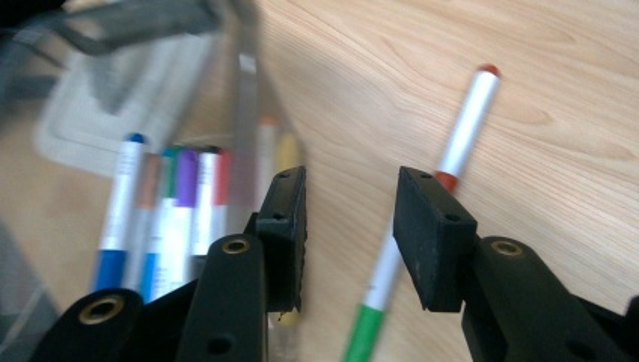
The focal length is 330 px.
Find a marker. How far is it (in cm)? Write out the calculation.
Location: (112, 255)
Opposite edges: (107, 210), (131, 214)
Apparent span = √((131 − 107)² + (214 − 210)²) = 24 px
True span ≈ 1.7 cm
Distance = focal length × true span / apparent span = 330 × 1.7 / 24 = 23.4 cm
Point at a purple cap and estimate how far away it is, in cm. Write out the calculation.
Location: (187, 157)
Opposite edges: (185, 205), (188, 150)
Apparent span = √((188 − 185)² + (205 − 150)²) = 55 px
True span ≈ 4.5 cm
Distance = focal length × true span / apparent span = 330 × 4.5 / 55 = 27.0 cm
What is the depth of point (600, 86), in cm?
21.9
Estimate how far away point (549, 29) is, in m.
0.24
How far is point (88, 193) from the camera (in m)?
0.31
